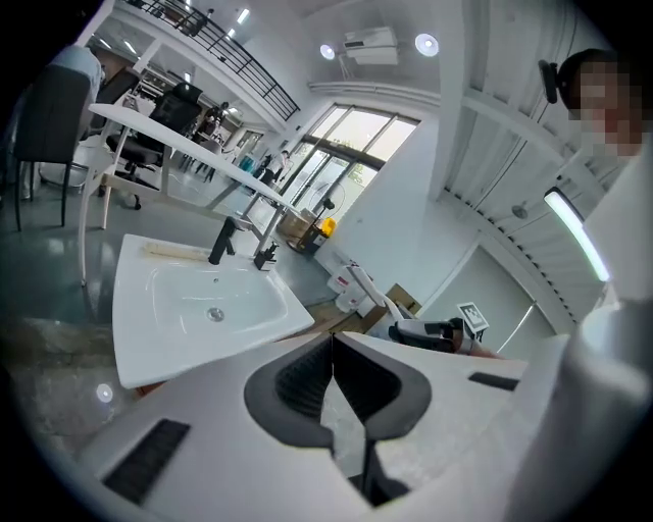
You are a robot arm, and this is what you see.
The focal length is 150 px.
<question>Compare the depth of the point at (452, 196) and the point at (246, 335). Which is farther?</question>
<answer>point at (452, 196)</answer>
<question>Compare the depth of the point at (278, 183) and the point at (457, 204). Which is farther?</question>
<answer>point at (278, 183)</answer>
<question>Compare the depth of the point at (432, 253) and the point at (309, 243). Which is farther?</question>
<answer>point at (309, 243)</answer>
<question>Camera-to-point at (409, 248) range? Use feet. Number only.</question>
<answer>8.3</answer>
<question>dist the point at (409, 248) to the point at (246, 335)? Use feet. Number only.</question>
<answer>9.0</answer>
